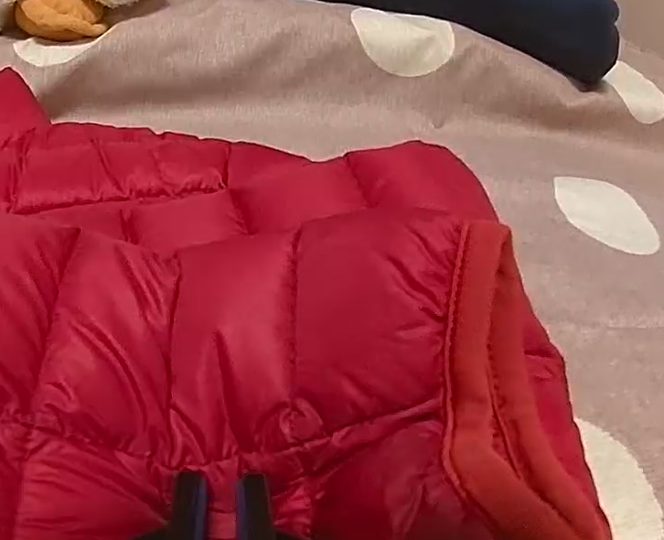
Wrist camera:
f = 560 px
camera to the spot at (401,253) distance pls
127 mm
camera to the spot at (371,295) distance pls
122 mm
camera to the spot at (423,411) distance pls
107 mm
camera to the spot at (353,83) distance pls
320 mm
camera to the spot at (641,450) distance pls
155 mm
